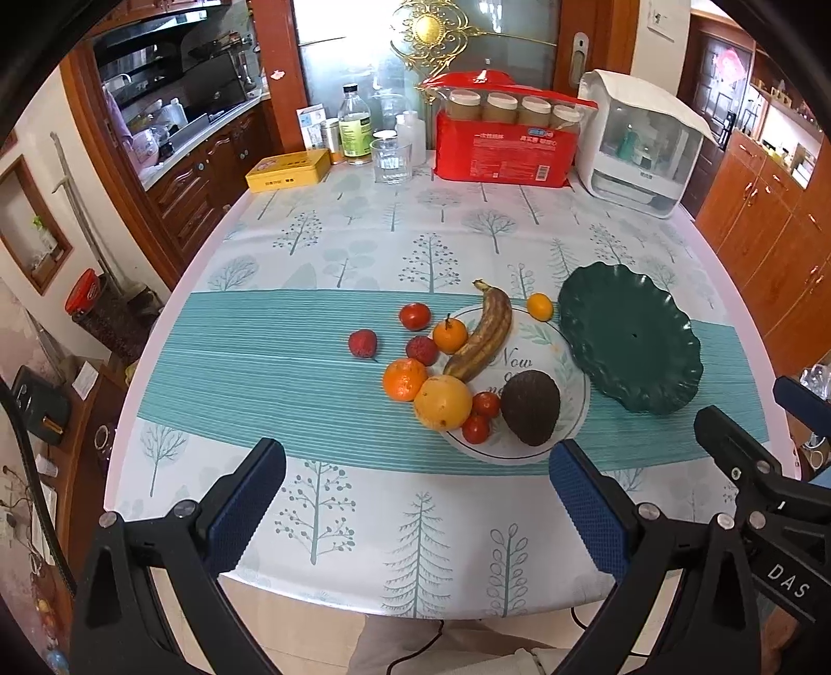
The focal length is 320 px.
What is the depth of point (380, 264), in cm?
45.2
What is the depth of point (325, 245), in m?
0.48
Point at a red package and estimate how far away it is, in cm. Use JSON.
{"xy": [471, 151], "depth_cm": 51.1}
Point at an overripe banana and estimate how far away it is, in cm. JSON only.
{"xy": [468, 362], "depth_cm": 32.7}
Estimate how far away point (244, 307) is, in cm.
41.9
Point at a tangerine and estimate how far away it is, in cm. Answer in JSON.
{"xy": [405, 376], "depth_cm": 31.3}
